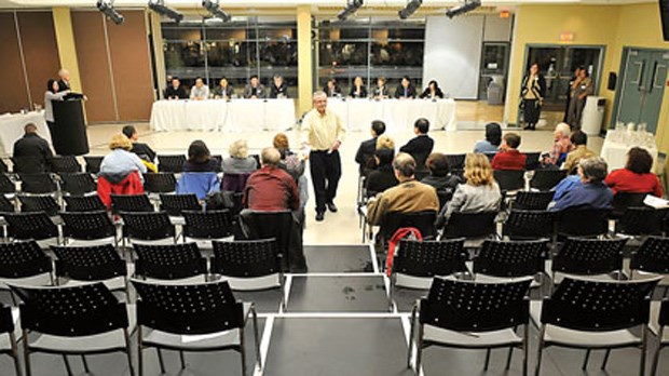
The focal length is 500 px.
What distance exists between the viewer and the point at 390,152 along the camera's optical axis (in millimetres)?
5254

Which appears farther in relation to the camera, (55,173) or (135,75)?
(135,75)

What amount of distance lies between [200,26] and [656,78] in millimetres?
13372

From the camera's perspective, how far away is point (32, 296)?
2662mm

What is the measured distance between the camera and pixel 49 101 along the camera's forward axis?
9812 millimetres

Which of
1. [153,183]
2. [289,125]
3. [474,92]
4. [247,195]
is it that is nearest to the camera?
[247,195]

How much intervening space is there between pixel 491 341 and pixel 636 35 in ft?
36.5

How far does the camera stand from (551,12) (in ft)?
39.9

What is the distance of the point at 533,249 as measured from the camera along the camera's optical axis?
11.8 ft

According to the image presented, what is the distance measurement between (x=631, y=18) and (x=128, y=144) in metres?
11.3

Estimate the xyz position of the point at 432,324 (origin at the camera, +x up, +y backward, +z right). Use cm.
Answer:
(-78, -284, 56)

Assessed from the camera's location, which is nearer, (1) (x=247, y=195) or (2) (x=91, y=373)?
(2) (x=91, y=373)

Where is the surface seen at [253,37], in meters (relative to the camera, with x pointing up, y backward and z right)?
(5.21, -17.19, -2.82)

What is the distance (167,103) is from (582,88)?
10.1m

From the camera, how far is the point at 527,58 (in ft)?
41.1

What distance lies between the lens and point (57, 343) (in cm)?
282

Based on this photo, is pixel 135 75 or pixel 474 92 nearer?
pixel 135 75

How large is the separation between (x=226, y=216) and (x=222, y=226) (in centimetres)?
12

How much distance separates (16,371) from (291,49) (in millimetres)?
15839

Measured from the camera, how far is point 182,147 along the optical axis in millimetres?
10547

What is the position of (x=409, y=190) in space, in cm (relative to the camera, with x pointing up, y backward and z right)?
(-2, -414, 62)

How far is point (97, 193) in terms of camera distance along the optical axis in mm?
5340

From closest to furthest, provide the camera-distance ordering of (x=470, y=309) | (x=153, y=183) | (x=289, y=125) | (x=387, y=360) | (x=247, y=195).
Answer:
1. (x=470, y=309)
2. (x=387, y=360)
3. (x=247, y=195)
4. (x=153, y=183)
5. (x=289, y=125)
